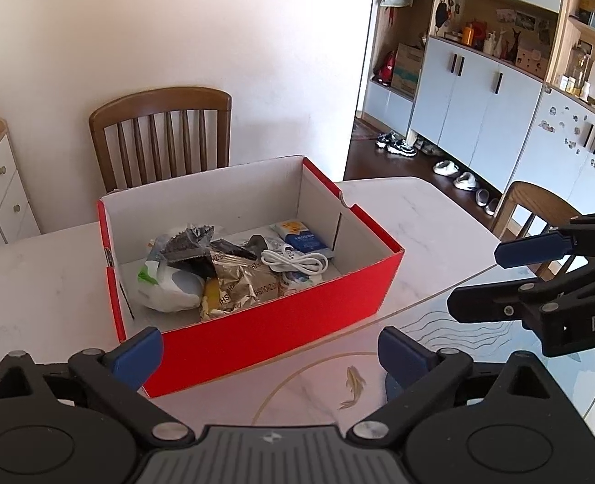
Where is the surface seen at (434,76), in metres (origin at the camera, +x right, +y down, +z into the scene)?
(1.042, -1.227, 2.185)

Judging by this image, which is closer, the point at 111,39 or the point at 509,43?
the point at 111,39

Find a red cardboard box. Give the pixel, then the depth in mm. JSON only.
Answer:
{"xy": [274, 333], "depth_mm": 308}

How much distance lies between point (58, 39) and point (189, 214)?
804mm

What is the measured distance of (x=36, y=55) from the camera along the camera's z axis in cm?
65.7

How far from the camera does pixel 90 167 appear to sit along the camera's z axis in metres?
0.972

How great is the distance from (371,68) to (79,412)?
3233 mm

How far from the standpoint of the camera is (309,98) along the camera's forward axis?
1.206 m

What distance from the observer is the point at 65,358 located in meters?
0.300

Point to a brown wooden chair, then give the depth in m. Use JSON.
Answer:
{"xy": [160, 136], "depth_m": 1.023}

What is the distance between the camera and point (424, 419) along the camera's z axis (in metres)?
0.067

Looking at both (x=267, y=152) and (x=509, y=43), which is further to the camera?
(x=509, y=43)

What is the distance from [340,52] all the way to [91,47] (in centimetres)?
86.0

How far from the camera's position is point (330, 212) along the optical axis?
439mm

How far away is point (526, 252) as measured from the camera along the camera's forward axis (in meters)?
0.181

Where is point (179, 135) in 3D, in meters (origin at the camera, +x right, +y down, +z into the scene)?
(-0.388, -0.357, 1.048)

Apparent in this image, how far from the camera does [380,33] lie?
2571 mm

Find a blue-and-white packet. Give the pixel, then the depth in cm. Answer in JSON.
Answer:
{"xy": [304, 237], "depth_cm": 46.8}

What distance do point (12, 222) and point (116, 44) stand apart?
23.83 inches

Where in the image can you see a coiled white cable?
(297, 262)

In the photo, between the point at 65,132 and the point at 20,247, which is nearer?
the point at 20,247
